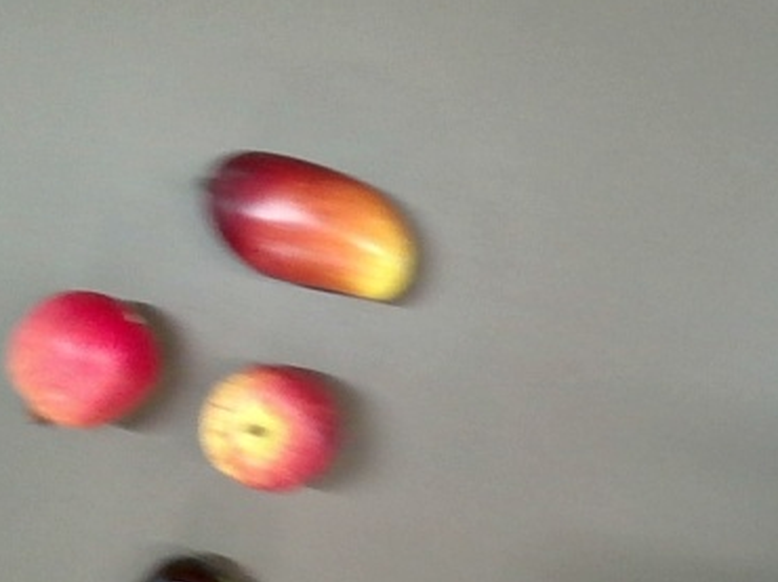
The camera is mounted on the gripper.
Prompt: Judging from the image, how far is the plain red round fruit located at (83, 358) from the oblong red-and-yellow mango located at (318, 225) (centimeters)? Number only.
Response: 15.0

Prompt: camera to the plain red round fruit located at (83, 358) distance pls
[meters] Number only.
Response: 0.447

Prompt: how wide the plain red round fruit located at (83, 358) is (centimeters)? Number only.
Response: 8.0

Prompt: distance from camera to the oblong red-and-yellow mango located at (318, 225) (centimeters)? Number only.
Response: 42.6

